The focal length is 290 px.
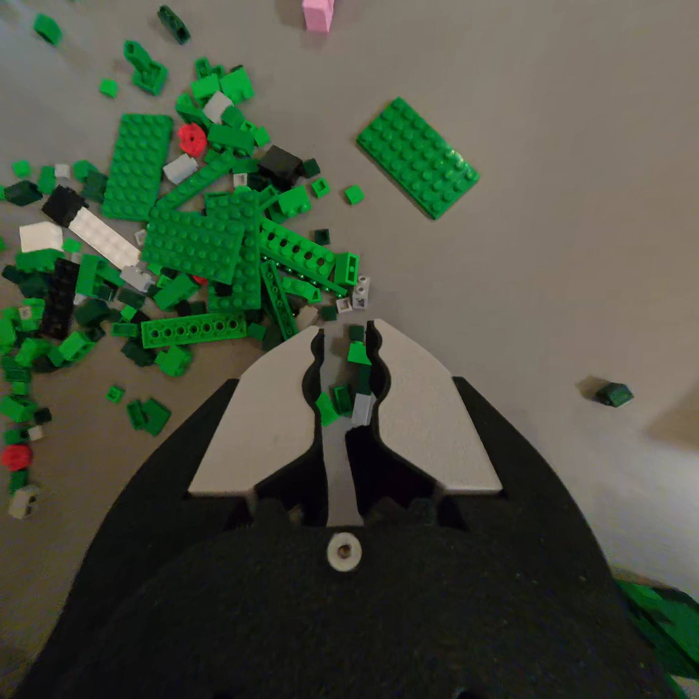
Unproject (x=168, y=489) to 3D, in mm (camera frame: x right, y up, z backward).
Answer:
(-39, -30, -63)

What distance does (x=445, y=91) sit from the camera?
163 mm

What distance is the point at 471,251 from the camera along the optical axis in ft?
0.53

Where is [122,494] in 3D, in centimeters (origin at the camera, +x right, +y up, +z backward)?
(-4.8, -3.1, -6.2)

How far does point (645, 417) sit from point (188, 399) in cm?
24.9

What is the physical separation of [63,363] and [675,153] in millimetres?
359

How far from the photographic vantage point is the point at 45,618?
0.18 metres

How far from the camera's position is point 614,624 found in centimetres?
4.5

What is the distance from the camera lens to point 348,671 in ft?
0.13

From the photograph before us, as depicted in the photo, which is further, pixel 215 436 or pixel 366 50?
pixel 366 50

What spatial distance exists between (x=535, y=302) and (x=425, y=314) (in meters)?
0.06

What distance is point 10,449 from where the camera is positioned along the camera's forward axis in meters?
0.18

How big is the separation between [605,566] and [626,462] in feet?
0.46

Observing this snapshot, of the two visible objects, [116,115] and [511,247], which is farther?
[116,115]

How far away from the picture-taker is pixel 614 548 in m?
0.15

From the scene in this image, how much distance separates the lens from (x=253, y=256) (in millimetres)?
158

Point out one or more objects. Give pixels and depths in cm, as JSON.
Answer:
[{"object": "green plate", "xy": [418, 157], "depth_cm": 16.1}, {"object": "dark green brick", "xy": [614, 394], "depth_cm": 14.4}]

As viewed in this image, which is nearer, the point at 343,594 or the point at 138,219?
the point at 343,594
